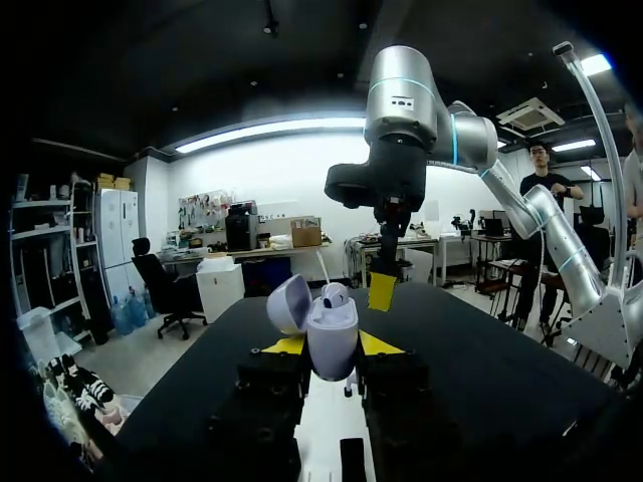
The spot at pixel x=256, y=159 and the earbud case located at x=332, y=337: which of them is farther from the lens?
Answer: spot at pixel x=256, y=159
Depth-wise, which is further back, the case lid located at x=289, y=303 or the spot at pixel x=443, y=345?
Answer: spot at pixel x=443, y=345
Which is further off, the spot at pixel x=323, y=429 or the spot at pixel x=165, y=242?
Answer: spot at pixel x=165, y=242
